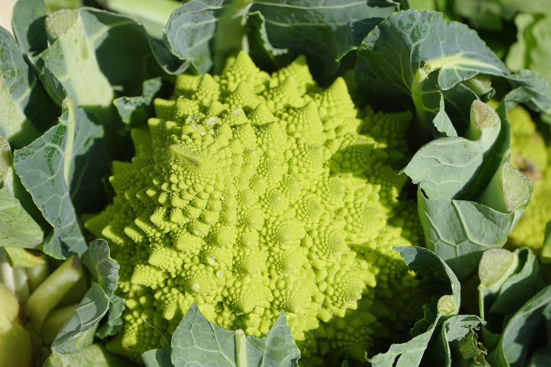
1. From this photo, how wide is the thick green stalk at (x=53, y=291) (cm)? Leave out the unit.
1.3
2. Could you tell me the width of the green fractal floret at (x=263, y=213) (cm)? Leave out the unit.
14.9
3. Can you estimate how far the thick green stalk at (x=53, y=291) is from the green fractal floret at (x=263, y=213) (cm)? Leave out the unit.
11.9
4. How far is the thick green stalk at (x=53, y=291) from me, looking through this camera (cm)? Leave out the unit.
34.8
